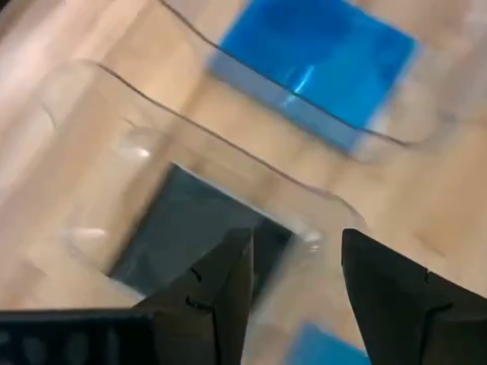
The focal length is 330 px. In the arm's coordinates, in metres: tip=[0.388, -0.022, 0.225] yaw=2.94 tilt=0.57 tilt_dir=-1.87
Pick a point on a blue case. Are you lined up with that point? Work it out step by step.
Blue case: at (310, 47)
Spot straight below the gripper: (267, 253)
Error right in the picture ≈ 0.043 m
Error up in the picture ≈ 0.210 m
Picture right, in the arm's axes = (cos(yaw), sin(yaw)) = (cos(2.94), sin(2.94)) = (-0.980, 0.200)
Picture up, in the arm's axes = (-sin(yaw), cos(yaw)) = (-0.200, -0.980)
Move = error right × picture right + error up × picture up = 0.043 × (-0.980, 0.200) + 0.210 × (-0.200, -0.980) = (-0.084, -0.197) m
Goal = tip + move = (0.388, -0.022) + (-0.084, -0.197) = (0.304, -0.219) m
Length of the move = √((-0.084)² + (-0.197)²) = 0.214 m
Lined up (within 0.02 m)? 0.214 ≥ 0.02, so no
